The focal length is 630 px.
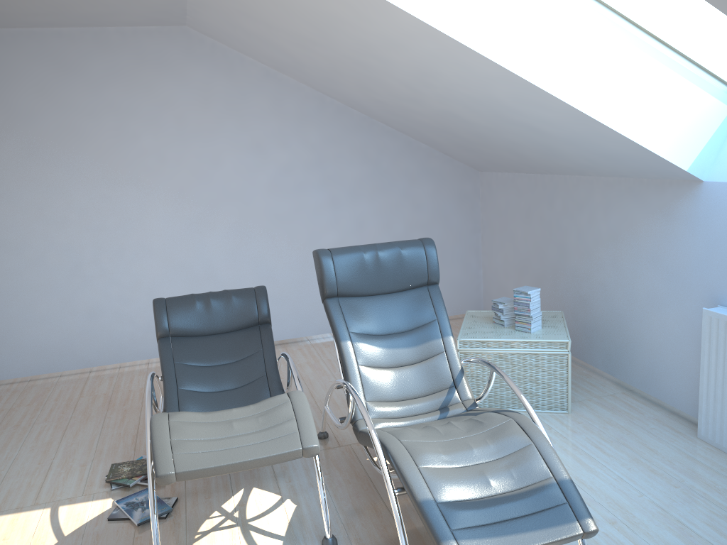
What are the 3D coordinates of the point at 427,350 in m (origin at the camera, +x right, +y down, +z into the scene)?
(0.36, 0.45, 3.59)

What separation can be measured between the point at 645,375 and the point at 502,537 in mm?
2430

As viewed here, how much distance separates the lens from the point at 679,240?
3.87 m

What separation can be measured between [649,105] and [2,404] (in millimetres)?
5115

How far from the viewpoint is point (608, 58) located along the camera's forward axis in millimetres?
3332

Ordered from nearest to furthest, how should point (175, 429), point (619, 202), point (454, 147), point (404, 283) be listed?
point (175, 429) < point (404, 283) < point (619, 202) < point (454, 147)

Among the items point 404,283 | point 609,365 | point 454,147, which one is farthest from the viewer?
point 454,147

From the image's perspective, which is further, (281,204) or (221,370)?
(281,204)

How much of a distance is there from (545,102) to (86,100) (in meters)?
3.83

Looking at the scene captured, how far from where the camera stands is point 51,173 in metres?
5.31

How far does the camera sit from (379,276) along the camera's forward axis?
12.2 feet

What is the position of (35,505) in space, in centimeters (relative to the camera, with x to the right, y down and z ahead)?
(-181, 129, 348)

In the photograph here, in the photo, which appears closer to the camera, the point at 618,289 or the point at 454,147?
the point at 618,289

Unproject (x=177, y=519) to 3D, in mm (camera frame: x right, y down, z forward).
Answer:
(-965, 1277, 3259)

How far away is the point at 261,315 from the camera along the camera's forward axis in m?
4.10

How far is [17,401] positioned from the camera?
5.07 m

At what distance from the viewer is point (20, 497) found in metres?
3.57

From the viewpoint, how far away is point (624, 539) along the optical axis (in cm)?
286

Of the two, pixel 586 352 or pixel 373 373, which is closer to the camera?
pixel 373 373

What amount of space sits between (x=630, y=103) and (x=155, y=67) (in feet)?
12.7

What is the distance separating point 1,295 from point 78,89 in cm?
187

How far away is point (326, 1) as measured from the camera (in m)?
3.31

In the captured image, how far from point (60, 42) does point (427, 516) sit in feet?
15.7
